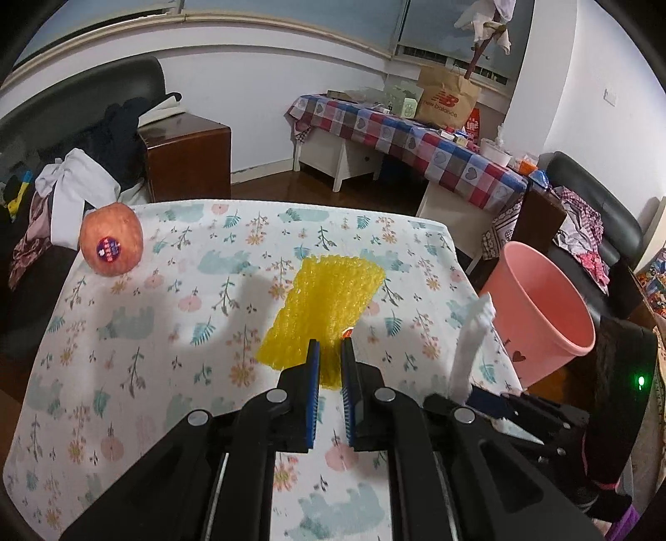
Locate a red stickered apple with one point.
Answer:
[111, 239]

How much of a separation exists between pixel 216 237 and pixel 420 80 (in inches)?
59.14

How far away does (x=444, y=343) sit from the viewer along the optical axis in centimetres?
23.3

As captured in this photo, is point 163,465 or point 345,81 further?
point 345,81

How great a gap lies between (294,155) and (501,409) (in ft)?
5.563

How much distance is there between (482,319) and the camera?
5.23 inches

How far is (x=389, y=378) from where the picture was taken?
0.655ft

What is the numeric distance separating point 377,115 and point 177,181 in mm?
992

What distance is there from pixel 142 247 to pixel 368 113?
1186 mm

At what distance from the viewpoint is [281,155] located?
1.465m

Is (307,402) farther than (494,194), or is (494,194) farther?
(494,194)

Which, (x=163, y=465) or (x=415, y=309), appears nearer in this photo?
(x=163, y=465)

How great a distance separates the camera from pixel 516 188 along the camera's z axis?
757mm

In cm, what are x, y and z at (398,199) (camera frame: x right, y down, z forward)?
(43.4, -53.7, 154.1)

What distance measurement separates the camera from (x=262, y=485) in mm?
42

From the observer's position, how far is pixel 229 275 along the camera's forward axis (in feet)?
0.799

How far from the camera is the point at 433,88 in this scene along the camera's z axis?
3.325ft

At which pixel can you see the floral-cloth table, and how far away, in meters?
[175,316], 0.199 meters

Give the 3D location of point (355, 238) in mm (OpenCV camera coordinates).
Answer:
(31, -57, 321)
